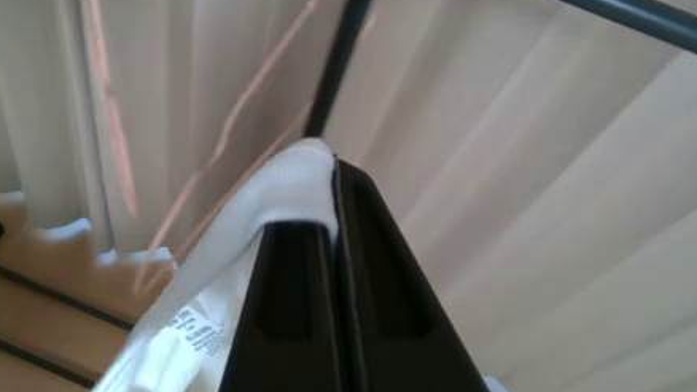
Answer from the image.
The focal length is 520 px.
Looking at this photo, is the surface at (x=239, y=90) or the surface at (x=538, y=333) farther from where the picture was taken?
surface at (x=538, y=333)
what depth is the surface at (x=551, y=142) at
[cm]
71.7
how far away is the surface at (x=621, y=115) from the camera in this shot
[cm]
65.9
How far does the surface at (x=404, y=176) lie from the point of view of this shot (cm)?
86.7
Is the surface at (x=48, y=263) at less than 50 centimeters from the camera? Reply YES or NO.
NO
